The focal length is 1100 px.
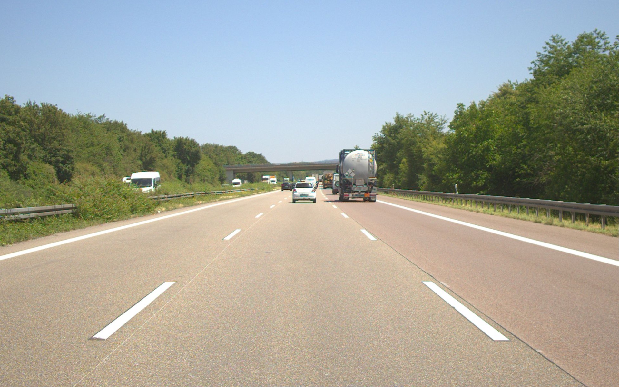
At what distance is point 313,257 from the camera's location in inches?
858

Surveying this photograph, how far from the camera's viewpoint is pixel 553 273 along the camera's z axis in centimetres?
1830

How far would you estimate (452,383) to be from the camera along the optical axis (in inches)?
329

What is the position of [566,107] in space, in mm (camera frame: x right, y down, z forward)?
(13039, -4093, 55489)

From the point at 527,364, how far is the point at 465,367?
0.55m

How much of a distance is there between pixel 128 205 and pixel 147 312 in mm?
32189

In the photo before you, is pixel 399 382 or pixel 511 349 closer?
pixel 399 382

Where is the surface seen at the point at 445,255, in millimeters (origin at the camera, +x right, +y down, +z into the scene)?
(2777, 1325, 22268)

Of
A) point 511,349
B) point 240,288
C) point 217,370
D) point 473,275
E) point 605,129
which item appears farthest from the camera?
point 605,129

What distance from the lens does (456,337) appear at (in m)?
10.7

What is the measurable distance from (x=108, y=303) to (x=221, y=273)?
15.3 feet

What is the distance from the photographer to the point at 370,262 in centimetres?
2020

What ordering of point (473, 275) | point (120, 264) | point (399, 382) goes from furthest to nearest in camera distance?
point (120, 264) → point (473, 275) → point (399, 382)

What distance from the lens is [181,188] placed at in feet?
221

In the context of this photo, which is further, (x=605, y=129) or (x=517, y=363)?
(x=605, y=129)

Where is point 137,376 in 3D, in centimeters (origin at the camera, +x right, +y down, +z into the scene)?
(-129, 141, 841)

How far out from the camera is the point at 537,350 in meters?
10.1

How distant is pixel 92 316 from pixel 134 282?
4052 millimetres

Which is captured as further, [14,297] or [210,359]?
[14,297]

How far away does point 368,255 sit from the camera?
2224cm

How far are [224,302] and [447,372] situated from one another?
543 cm

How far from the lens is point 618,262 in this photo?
2062 centimetres

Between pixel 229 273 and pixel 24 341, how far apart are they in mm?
7762
